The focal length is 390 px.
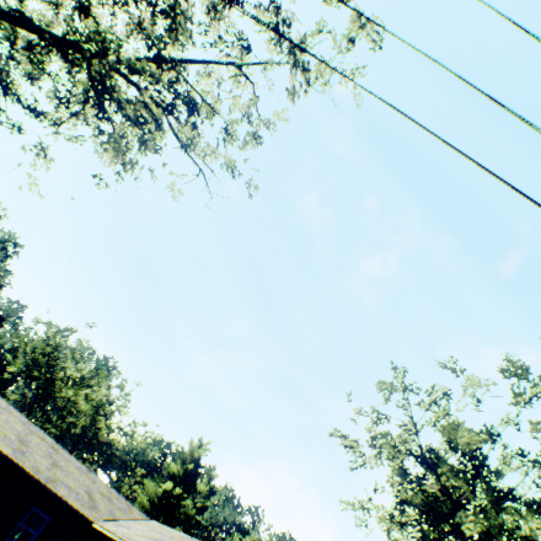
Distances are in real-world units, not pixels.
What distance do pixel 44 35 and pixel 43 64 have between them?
17.2 ft

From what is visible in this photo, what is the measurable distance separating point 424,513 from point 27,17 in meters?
29.5

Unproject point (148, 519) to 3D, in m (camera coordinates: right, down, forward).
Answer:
(-8.12, 16.53, 23.54)

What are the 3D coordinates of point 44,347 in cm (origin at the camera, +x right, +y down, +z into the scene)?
(-3084, 1073, 5037)

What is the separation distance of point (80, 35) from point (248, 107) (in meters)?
5.82

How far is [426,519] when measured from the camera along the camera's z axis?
21.4 meters

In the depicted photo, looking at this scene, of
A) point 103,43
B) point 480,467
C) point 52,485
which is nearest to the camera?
point 103,43

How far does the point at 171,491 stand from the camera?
53853mm

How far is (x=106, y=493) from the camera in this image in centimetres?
2124

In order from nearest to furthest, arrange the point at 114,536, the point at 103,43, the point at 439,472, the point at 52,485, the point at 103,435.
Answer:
the point at 103,43
the point at 114,536
the point at 52,485
the point at 439,472
the point at 103,435

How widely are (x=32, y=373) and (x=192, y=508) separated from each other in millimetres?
33971

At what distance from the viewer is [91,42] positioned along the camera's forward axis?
13.5 meters

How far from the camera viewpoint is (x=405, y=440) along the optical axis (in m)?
23.0

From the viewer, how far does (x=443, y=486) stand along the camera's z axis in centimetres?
2097

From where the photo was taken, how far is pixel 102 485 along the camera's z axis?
72.3 ft

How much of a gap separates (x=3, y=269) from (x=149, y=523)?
61.3m

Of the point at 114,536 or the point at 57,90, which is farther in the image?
the point at 57,90

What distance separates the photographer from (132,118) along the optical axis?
16450 millimetres

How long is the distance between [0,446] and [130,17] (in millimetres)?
17684

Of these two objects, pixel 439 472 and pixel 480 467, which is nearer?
pixel 439 472

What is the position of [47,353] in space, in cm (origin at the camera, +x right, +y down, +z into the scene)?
(-2995, 1135, 4938)

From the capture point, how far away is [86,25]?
14.1m

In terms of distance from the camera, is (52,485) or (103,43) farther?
(52,485)
